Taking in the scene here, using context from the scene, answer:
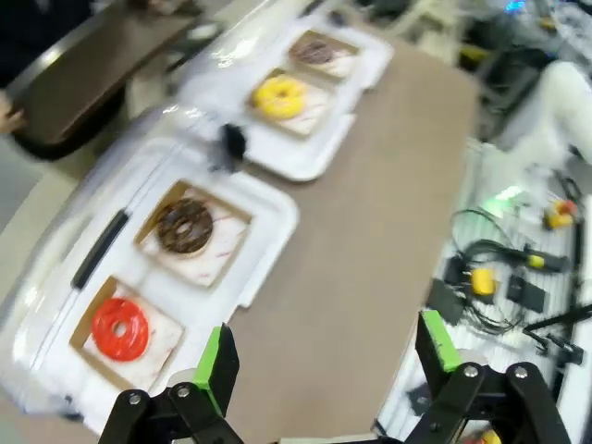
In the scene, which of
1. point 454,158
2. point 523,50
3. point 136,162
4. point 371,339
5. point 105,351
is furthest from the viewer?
point 523,50

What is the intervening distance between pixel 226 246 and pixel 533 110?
1.97m

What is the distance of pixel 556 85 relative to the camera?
53.6cm

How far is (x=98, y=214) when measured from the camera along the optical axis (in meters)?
0.31

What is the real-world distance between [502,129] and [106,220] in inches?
93.51

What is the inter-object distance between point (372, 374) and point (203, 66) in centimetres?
52.4

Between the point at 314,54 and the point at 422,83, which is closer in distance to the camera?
the point at 314,54

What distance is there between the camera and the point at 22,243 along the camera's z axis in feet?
4.30

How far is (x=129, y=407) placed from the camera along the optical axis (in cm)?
9.3

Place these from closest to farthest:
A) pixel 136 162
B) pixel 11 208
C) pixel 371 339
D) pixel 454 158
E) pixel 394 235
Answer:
1. pixel 136 162
2. pixel 371 339
3. pixel 394 235
4. pixel 454 158
5. pixel 11 208

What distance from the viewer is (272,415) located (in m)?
0.42

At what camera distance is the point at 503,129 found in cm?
190.4

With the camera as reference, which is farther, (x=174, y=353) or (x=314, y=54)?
(x=314, y=54)

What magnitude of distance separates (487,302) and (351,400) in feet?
1.42

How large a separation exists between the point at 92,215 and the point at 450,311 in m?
0.67

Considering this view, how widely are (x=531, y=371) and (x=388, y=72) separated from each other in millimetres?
756

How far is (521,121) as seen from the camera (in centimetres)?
165.6

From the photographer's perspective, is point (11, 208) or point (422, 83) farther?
point (11, 208)

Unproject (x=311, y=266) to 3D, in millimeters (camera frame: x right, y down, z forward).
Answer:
(25, 63, 516)

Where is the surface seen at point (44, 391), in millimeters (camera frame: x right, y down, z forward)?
(-379, 250, 359)

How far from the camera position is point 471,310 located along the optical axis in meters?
0.64

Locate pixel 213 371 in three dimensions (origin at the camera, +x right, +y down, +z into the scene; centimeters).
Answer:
(-3.2, 5.6, 11.9)

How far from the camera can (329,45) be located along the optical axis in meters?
0.67
